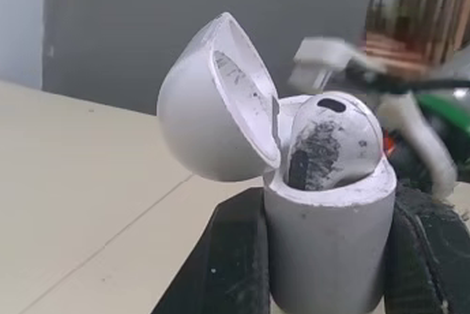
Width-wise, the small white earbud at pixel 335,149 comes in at 1.3cm.
